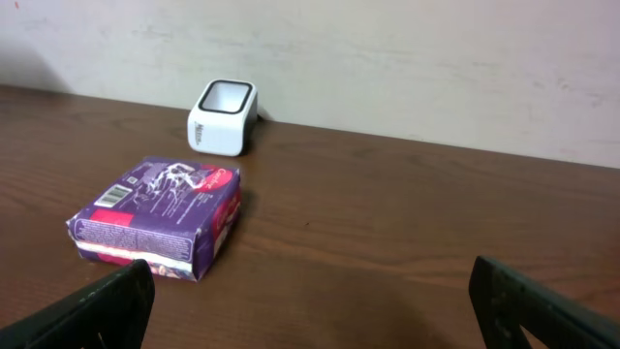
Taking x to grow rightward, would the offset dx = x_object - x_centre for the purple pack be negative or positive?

Negative

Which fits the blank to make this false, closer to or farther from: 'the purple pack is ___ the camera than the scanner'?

Farther from

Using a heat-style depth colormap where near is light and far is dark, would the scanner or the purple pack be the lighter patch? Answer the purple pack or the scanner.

The purple pack

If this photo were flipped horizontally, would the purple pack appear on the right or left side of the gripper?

Right

